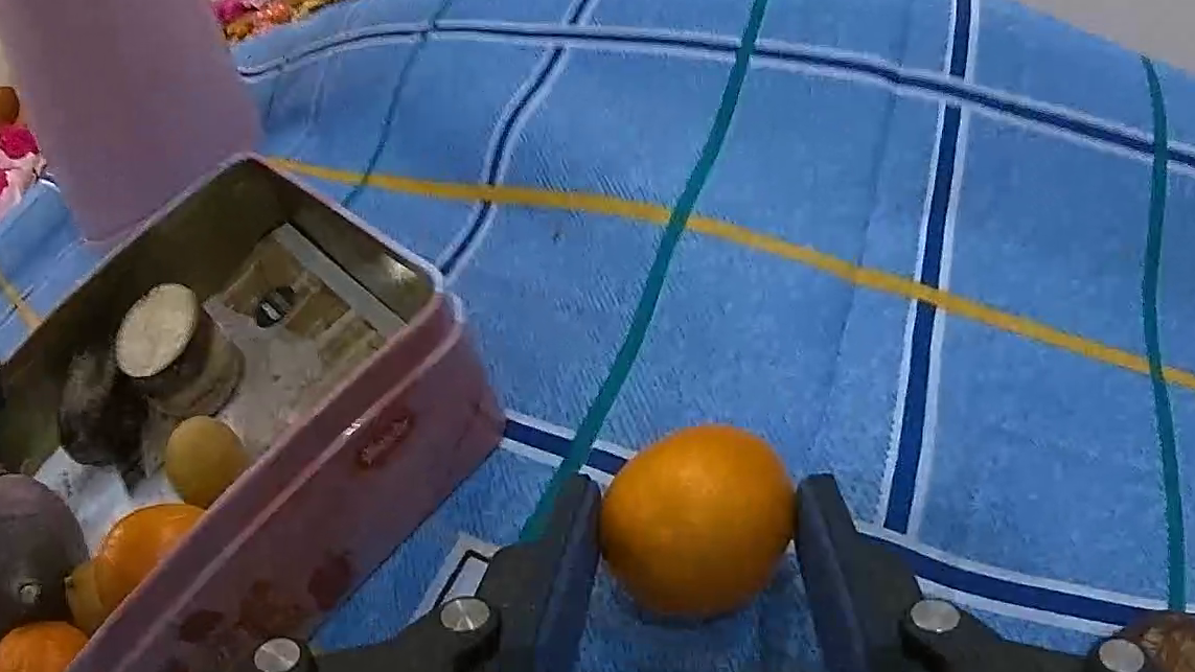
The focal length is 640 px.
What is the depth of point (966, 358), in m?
0.163
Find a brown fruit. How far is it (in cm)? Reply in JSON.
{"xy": [1189, 664], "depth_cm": 8.4}
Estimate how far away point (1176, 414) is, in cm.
14.5
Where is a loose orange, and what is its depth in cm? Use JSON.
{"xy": [699, 519], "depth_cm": 10.8}
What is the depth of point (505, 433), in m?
0.160
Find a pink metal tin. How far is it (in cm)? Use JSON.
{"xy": [290, 549], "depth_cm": 10.9}
